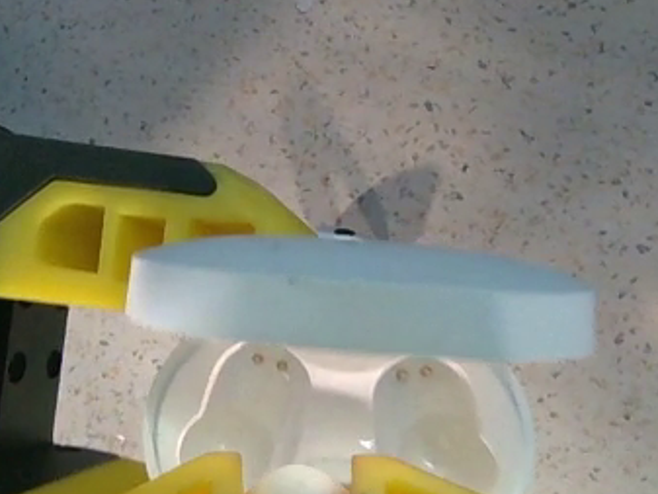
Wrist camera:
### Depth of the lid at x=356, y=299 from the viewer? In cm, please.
8 cm

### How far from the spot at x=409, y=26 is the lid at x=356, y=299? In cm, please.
26 cm

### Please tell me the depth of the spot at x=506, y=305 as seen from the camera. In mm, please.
81 mm

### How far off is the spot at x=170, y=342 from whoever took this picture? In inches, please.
13 in

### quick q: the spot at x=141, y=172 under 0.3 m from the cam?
yes

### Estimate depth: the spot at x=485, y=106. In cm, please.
31 cm

